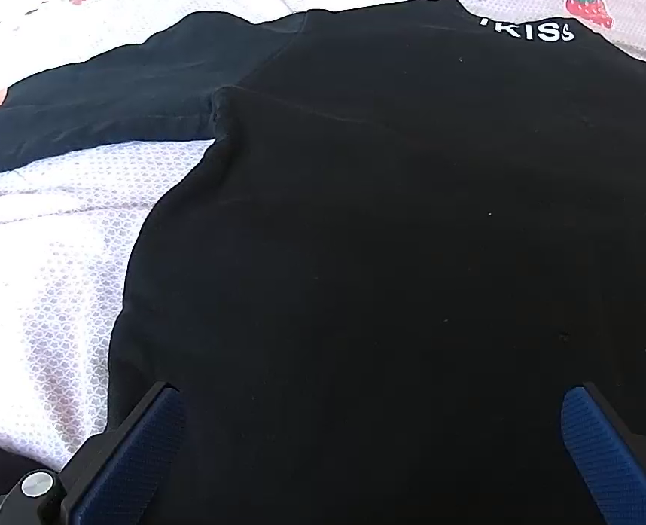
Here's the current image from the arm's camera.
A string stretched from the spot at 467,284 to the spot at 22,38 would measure 51.6 cm.
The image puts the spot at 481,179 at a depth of 23.3 cm.
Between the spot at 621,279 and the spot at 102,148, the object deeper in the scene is the spot at 102,148.
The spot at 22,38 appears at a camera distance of 39.2 cm.
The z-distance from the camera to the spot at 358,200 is 22.0 cm.
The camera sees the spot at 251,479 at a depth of 15.4 cm.
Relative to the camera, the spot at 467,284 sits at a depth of 19.3 cm.
